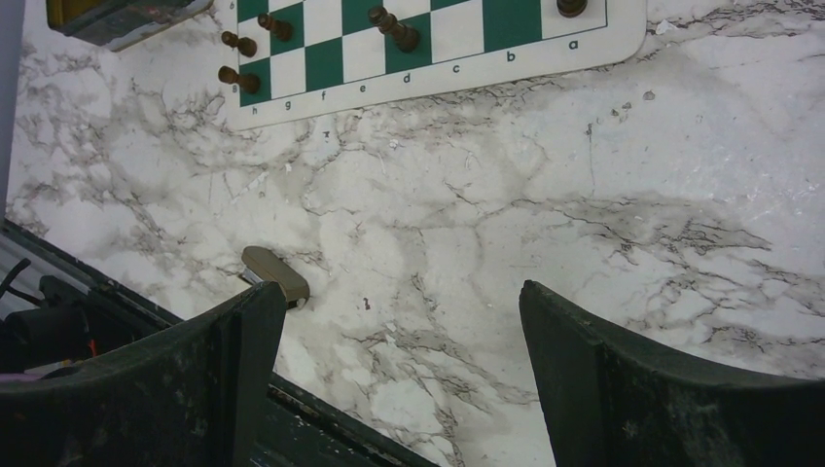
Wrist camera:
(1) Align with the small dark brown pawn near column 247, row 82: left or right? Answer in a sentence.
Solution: With respect to the fingers, the small dark brown pawn near column 247, row 82 is located on the left.
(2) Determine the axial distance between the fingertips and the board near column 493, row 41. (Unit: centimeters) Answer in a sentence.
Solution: The gripper's remaining advance to be level with the board is 19.1 cm.
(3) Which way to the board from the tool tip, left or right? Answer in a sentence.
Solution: In the photo, the board is found to the right of the gripper.
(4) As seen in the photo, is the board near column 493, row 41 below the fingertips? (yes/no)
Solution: No.
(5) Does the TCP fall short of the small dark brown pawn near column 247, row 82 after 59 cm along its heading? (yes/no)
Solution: no
